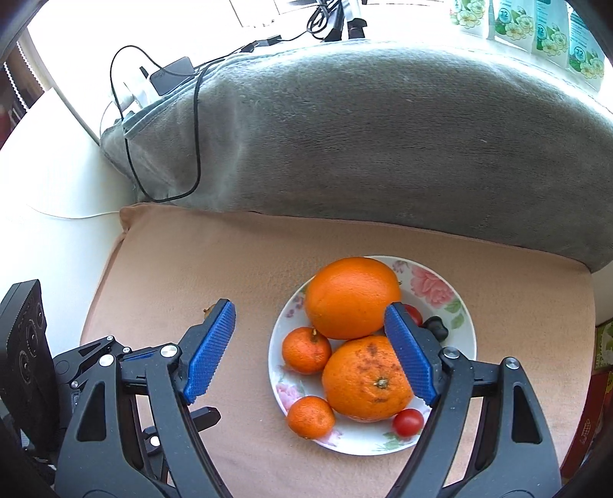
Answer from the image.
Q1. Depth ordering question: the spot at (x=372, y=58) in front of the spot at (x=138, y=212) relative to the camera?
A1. Yes.

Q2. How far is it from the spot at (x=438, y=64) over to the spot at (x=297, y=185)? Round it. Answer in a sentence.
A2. They're about 15 centimeters apart.

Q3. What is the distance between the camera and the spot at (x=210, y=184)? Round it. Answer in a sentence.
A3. The camera is 28 centimeters from the spot at (x=210, y=184).

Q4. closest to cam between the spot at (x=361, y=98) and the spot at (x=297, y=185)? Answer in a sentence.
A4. I'd say the spot at (x=361, y=98).

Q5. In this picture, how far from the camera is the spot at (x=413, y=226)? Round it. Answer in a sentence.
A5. Its depth is about 23 centimeters.

